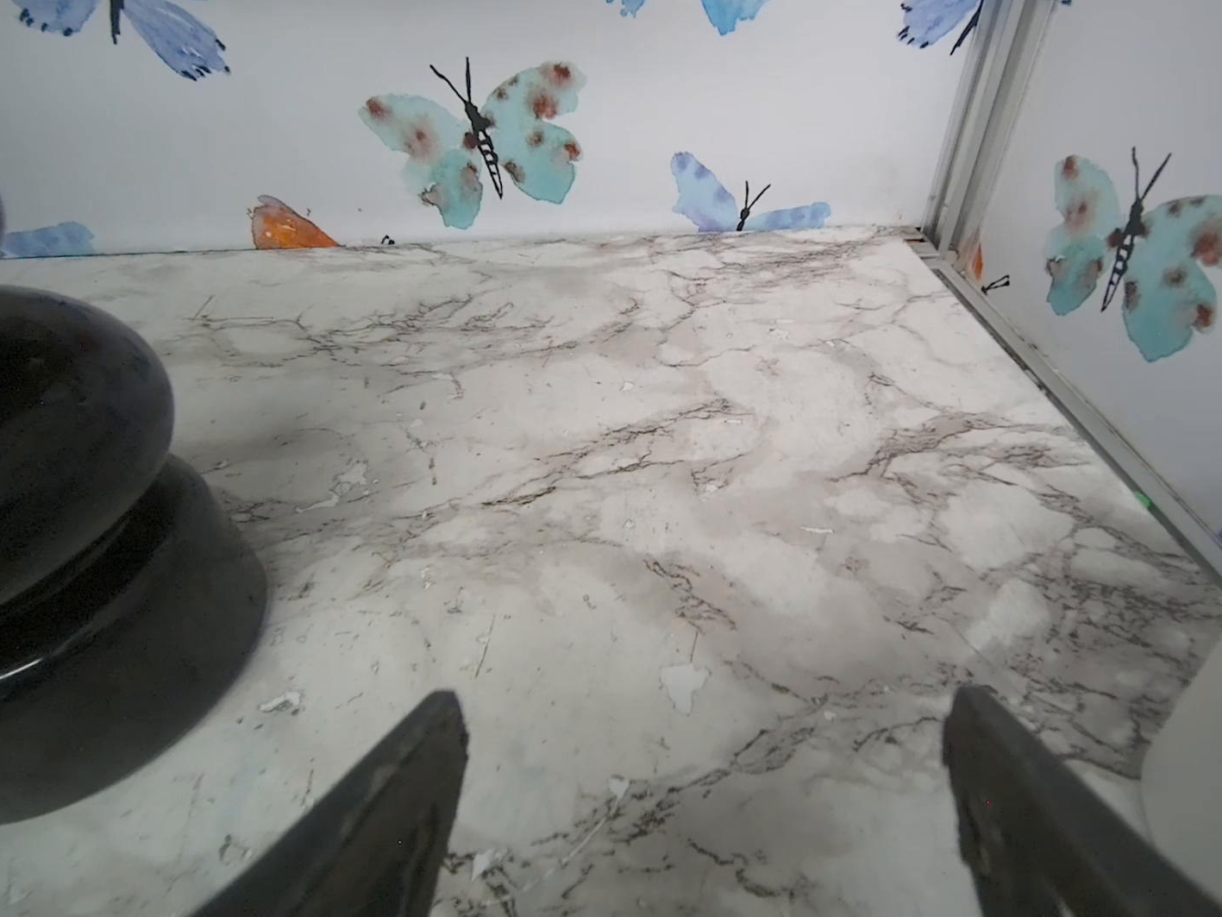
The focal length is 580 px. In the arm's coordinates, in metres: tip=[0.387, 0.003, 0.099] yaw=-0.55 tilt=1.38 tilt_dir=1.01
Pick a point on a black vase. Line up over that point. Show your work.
Black vase: pixel (61, 580)
Going straight down, the gripper lands at: (675, 904)
Gap right in the image ~ -0.145 m
Gap up in the image ~ 0.036 m
Image right, in the arm's axes = (cos(yaw), sin(yaw)) = (cos(-0.55), sin(-0.55)) = (0.853, -0.523)
Image up, in the arm's axes = (-sin(yaw), cos(yaw)) = (0.523, 0.853)
Move = gap right * image right + gap up * image up = -0.145 * (0.853, -0.523) + 0.036 * (0.523, 0.853) = (-0.105, 0.107) m
New position = tip + move = (0.387, 0.003) + (-0.105, 0.107) = (0.282, 0.110) m
Distance to move = sqrt((-0.105)**2 + 0.107**2) = 0.150 m
Lined up before moving (within 0.02 m)? 0.150 >= 0.02, so no
